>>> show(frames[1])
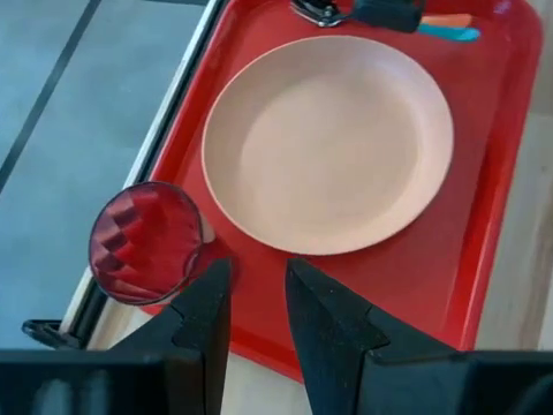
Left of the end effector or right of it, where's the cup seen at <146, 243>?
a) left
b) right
a)
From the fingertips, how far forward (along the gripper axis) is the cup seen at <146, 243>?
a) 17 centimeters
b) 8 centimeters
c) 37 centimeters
a)
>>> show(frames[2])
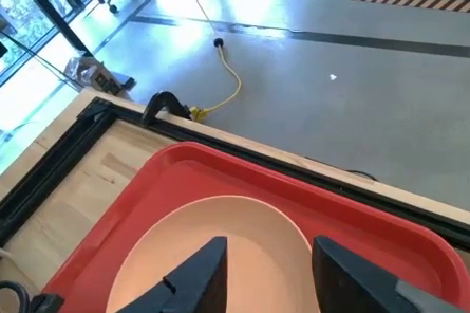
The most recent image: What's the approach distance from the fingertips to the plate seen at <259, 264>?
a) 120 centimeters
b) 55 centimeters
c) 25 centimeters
c)
